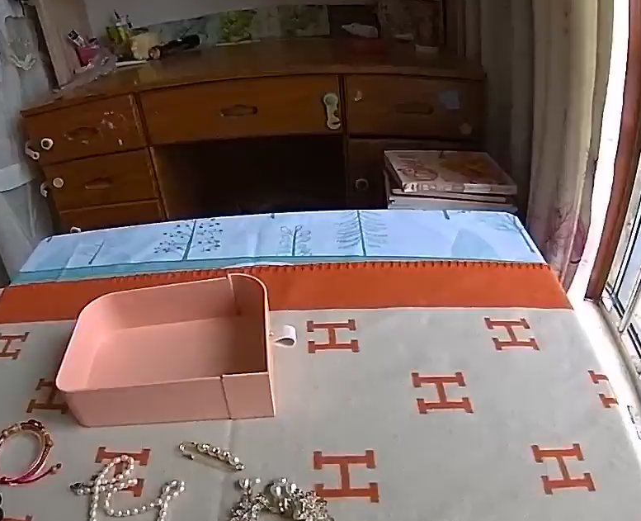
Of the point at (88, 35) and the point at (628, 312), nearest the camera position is the point at (628, 312).
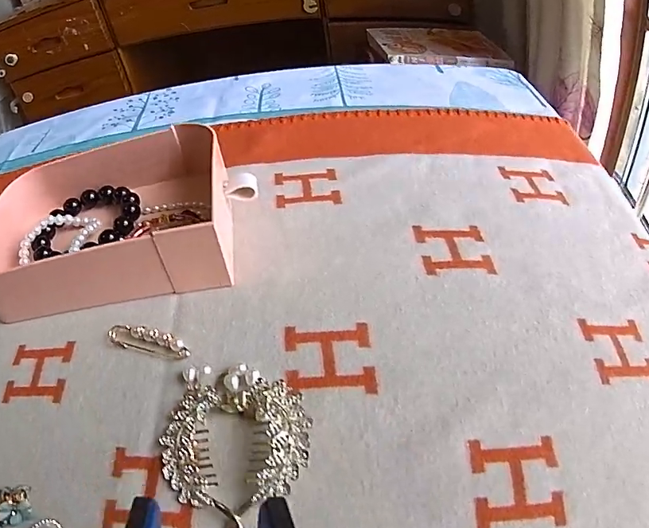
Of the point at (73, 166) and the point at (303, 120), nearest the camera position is the point at (73, 166).
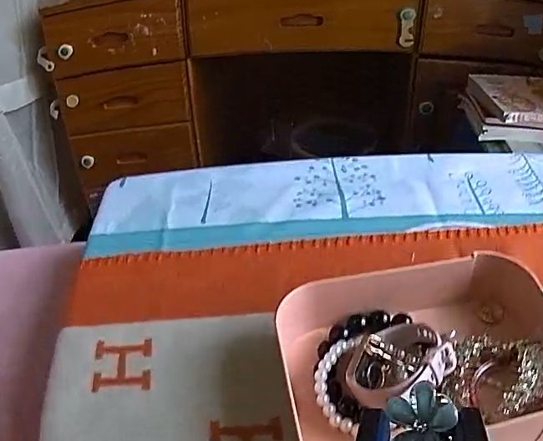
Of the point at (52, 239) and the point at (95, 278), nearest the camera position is the point at (95, 278).
